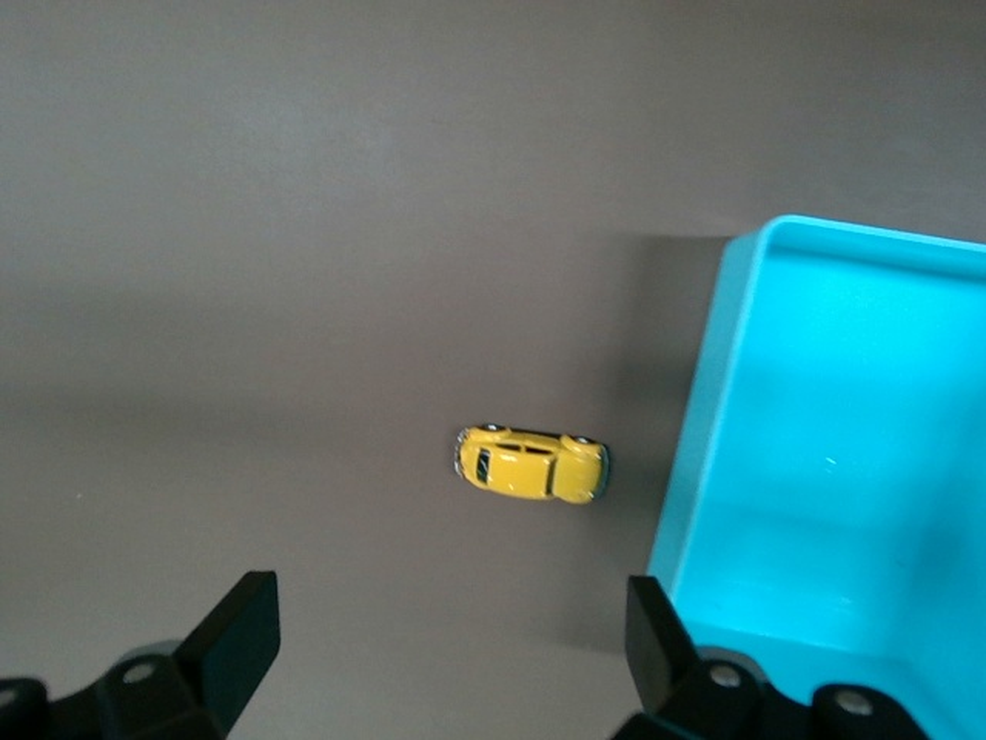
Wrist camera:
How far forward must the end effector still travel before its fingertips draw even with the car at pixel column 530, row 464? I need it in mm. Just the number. 257
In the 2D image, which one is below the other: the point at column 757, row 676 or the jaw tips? the point at column 757, row 676
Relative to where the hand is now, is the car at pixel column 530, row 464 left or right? right
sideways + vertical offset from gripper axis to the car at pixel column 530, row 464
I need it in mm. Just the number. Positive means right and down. [37, 36]
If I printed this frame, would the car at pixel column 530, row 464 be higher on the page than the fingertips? yes
